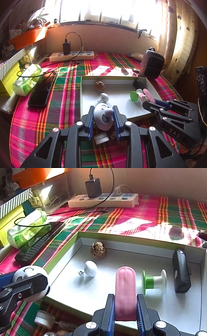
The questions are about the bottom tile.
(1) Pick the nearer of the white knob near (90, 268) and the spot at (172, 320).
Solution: the spot at (172, 320)
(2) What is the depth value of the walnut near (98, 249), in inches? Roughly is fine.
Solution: 9 in
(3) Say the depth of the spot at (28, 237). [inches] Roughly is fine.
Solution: 14 in
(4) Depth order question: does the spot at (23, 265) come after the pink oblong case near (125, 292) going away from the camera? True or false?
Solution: true
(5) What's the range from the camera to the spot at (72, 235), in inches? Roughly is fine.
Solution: 13 in
